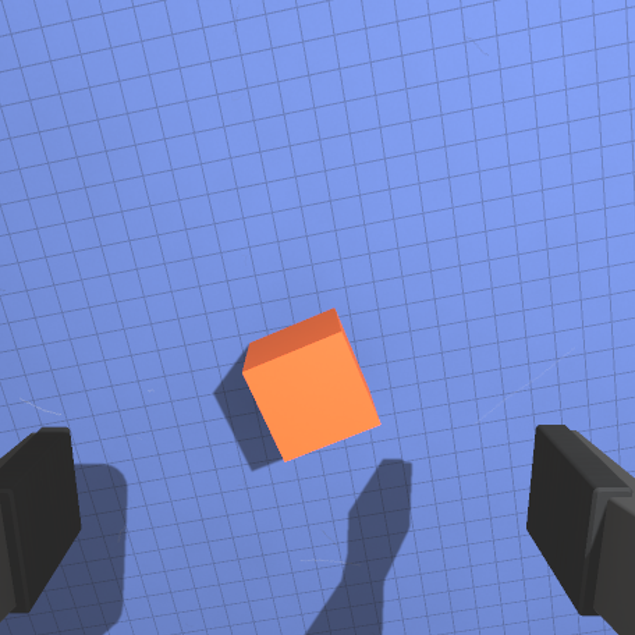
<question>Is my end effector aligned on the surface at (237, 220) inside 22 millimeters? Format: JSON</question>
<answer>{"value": false}</answer>
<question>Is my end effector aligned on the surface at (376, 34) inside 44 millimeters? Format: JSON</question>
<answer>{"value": false}</answer>
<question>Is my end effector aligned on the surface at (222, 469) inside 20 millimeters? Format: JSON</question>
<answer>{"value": false}</answer>
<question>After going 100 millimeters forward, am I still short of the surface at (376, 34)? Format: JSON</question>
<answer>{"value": false}</answer>
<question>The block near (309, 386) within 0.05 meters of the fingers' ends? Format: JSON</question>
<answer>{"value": true}</answer>
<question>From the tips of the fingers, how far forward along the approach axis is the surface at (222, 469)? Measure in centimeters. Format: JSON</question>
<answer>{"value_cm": 6.3}</answer>
